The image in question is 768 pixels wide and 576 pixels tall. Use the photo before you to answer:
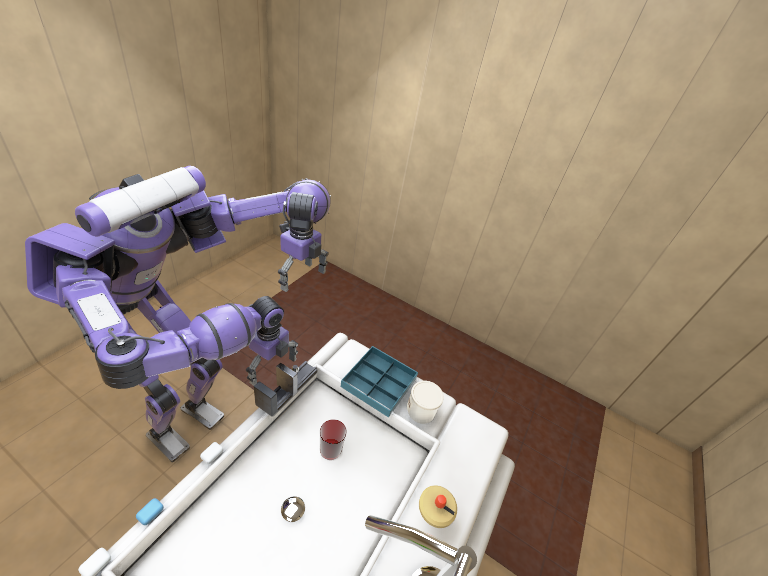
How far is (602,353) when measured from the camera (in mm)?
2281

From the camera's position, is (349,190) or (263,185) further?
(263,185)

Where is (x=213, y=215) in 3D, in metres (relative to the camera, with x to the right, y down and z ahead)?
(-0.552, -0.235, 1.275)

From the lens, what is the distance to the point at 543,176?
1974 mm

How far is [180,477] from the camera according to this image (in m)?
1.77

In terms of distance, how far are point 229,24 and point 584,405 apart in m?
3.03

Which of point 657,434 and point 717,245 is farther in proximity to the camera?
point 657,434

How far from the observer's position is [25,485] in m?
1.65

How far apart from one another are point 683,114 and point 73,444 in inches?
117.86

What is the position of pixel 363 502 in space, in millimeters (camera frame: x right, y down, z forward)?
(-54, 560, 1028)

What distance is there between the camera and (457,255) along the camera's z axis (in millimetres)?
2471

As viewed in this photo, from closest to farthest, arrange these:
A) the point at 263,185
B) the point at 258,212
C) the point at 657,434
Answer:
the point at 258,212, the point at 657,434, the point at 263,185

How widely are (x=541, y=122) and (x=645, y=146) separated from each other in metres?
0.45

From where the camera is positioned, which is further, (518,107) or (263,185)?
(263,185)

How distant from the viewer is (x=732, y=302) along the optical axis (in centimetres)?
181.4

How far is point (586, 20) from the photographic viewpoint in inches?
62.81

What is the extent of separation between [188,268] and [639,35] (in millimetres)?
2745

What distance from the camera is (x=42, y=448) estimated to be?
1.77 metres

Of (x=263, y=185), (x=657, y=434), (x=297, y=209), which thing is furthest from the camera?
(x=263, y=185)

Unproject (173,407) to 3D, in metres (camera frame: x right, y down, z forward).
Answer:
(-0.869, 0.493, 1.624)

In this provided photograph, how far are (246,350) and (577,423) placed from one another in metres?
2.01

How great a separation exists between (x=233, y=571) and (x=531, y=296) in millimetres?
1988

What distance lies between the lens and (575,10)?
62.91 inches
